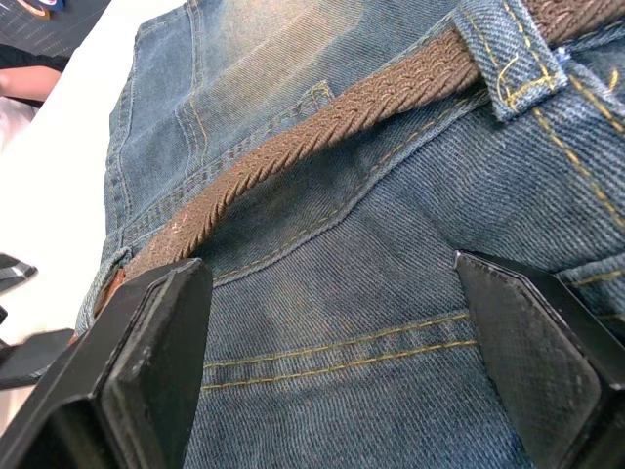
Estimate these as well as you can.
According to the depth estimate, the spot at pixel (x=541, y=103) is 8.3 cm from the camera.
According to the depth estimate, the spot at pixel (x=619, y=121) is 7.5 cm from the camera.
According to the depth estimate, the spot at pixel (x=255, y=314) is 12.4 cm from the camera.
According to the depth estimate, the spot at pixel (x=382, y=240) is 10.9 cm from the camera.
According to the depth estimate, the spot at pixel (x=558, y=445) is 6.4 cm from the camera.
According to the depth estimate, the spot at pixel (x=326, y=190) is 12.4 cm from the camera.
